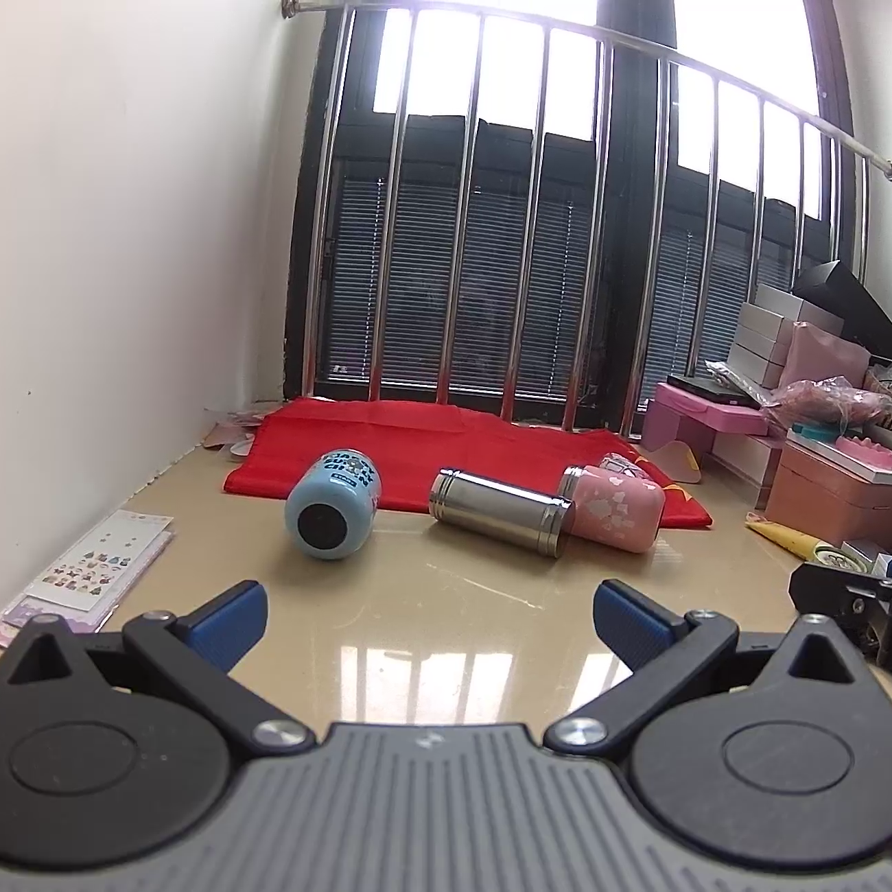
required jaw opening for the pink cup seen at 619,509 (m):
0.080
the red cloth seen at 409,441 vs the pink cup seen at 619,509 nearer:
pink cup
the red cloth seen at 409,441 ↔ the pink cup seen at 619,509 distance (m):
0.337
